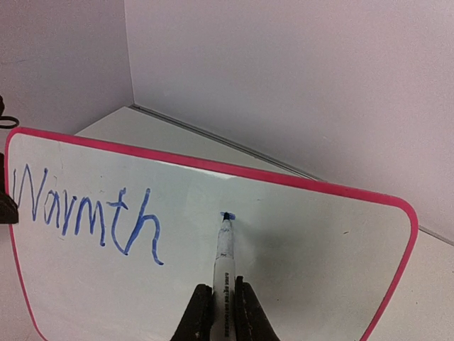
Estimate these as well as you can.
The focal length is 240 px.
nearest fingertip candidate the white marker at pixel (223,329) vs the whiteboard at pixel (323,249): the white marker
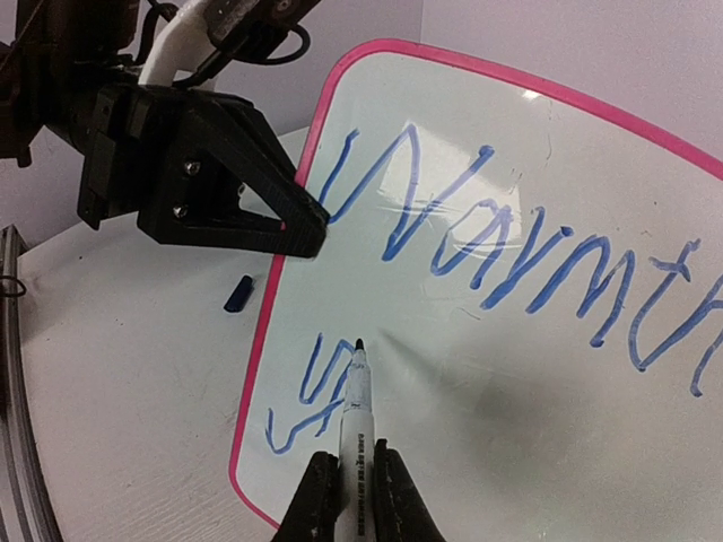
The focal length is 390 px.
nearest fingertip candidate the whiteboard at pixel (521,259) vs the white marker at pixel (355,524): the white marker
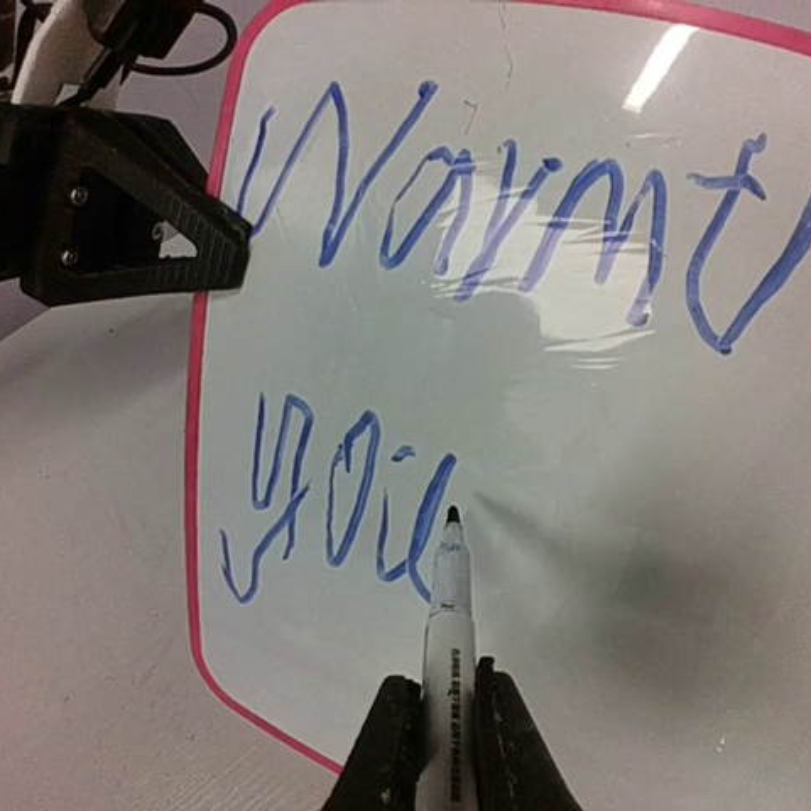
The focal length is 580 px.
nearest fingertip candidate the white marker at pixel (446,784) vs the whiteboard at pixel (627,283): the white marker
